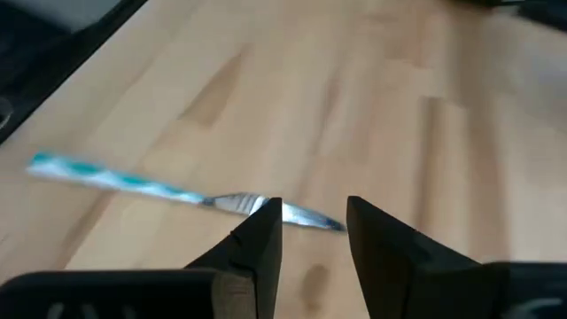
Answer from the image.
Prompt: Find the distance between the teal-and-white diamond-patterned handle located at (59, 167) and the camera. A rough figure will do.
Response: 208 millimeters

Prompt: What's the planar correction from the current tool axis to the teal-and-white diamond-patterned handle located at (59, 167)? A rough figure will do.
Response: left by 179 millimeters and down by 23 millimeters

